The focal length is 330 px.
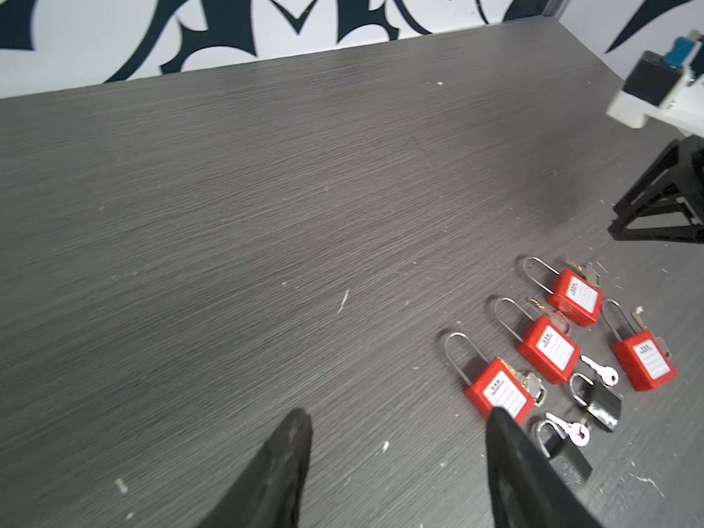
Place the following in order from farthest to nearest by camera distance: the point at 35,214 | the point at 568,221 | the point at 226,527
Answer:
the point at 568,221 > the point at 35,214 > the point at 226,527

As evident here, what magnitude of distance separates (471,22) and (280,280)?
60.8cm

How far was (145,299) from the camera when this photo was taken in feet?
0.992

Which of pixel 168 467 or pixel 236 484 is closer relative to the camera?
pixel 236 484

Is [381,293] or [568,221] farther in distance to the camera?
[568,221]

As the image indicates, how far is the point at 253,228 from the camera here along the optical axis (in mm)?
340

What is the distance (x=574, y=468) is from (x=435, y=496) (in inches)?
4.70

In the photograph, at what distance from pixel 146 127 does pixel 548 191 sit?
1.596 ft

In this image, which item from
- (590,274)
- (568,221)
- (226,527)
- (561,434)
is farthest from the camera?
(568,221)

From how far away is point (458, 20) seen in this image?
0.572m

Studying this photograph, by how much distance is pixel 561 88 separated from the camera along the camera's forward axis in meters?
0.515

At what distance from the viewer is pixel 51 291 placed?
0.299m

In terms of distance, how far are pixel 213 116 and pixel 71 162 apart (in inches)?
5.39

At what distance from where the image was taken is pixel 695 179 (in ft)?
0.728

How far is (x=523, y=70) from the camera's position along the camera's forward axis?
52.4 centimetres

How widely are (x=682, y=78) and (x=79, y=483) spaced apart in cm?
49.8

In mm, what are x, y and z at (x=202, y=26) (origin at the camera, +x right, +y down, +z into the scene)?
(-180, -272, 410)

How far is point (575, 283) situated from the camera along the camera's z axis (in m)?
0.325

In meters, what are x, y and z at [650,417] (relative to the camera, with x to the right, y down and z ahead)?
(0.290, 0.140, 0.294)

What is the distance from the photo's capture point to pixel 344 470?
261 millimetres

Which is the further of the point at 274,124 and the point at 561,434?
the point at 274,124

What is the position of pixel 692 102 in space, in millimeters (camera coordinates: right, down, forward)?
(268, -119, 218)

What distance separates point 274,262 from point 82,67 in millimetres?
309
